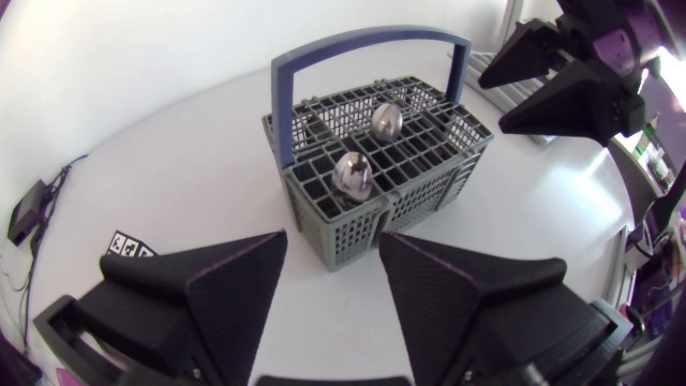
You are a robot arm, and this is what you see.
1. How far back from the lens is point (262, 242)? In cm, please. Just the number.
8.2
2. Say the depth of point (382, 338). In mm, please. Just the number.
206
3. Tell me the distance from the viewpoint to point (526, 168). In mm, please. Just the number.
353
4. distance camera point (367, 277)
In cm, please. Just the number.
25.2
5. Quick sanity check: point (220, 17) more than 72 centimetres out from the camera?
no
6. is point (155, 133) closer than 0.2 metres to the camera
no
